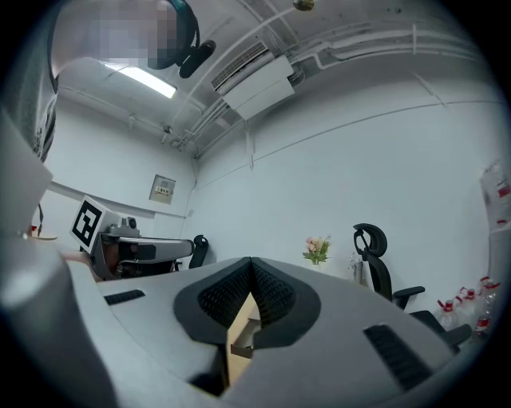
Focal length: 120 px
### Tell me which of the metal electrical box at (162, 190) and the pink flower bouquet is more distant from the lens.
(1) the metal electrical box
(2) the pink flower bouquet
1

